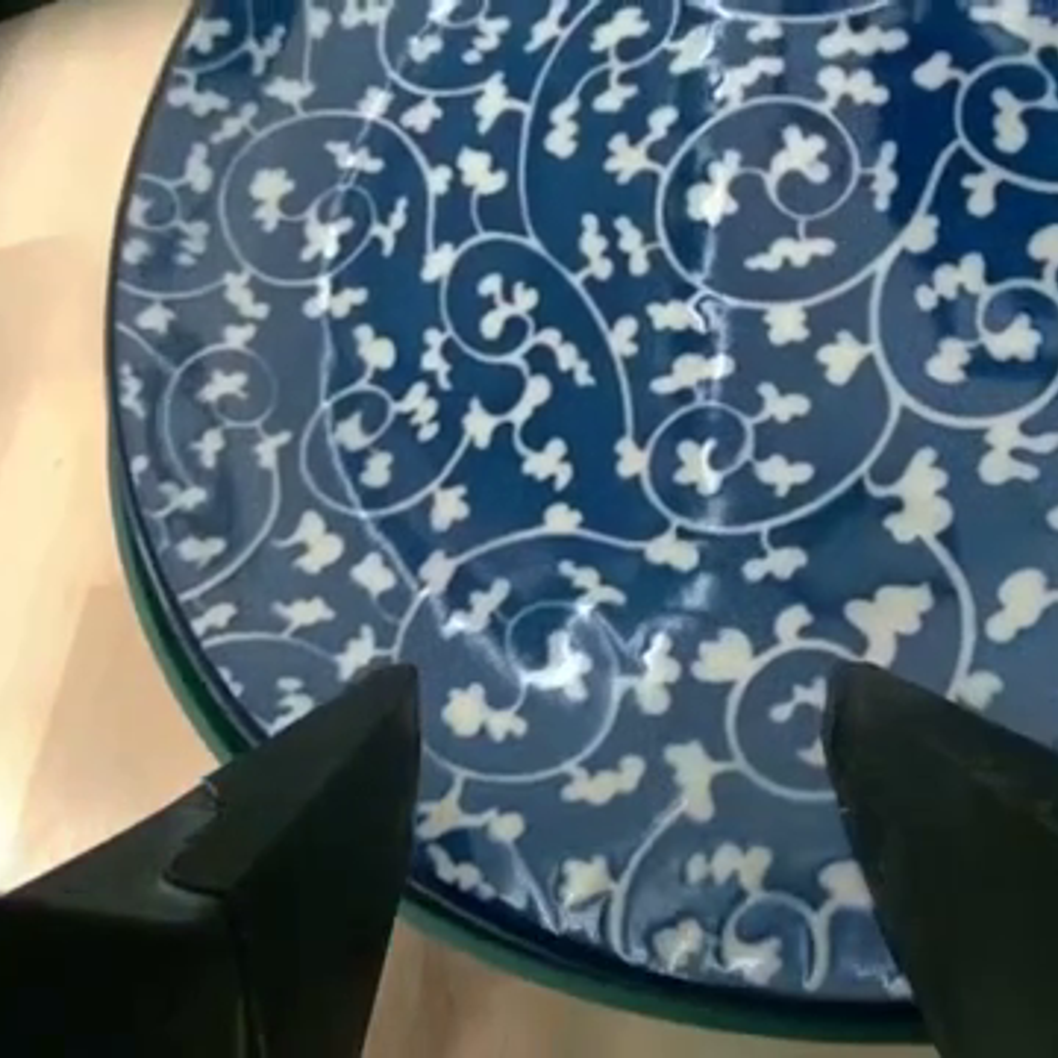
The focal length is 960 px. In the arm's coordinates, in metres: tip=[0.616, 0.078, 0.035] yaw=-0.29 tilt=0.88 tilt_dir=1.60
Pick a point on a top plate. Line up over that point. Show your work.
Top plate: pixel (918, 307)
Going straight down, the gripper lands at: (677, 749)
Offset right in the image ≈ 0.041 m
Offset up in the image ≈ 0.061 m
Image right, in the arm's axes = (cos(yaw), sin(yaw)) = (cos(-0.29), sin(-0.29)) = (0.958, -0.286)
Image up, in the arm's axes = (-sin(yaw), cos(yaw)) = (0.286, 0.958)
Move = offset right · image right + offset up · image up = 0.041 · (0.958, -0.286) + 0.061 · (0.286, 0.958) = (0.057, 0.047) m
Target = tip + move = (0.616, 0.078) + (0.057, 0.047) = (0.673, 0.125) m
Length of the move = √(0.057² + 0.047²) = 0.074 m
Lined up before the move (within 0.02 m)? 0.074 ≥ 0.02, so no
